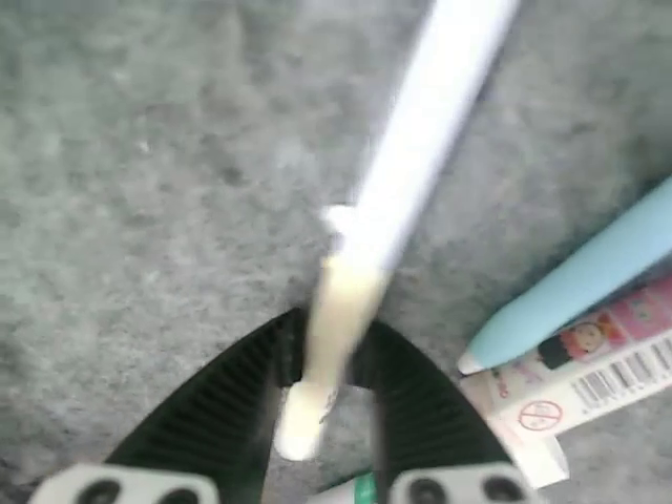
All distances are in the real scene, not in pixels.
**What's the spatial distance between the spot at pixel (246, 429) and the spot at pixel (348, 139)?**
0.060 m.

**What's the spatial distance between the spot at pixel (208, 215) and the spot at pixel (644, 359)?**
0.107 m.

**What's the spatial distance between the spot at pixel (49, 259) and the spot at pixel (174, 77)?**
0.058 m.

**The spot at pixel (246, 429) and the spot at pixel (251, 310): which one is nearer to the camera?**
The spot at pixel (246, 429).

